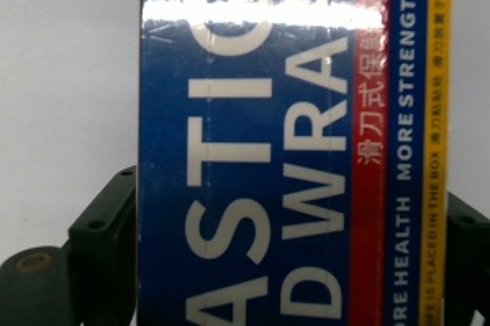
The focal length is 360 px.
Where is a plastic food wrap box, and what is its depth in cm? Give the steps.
Position in the image: (295, 58)
Opposite edges: (140, 160), (444, 160)
Span in pixels = 444 − 140 = 304 px
Real span ≈ 4.7 cm
Depth = focal length × real span / span in pixels = 360 × 4.7 / 304 = 5.6 cm
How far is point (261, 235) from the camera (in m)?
0.057
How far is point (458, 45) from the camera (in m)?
0.111
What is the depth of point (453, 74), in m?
0.111
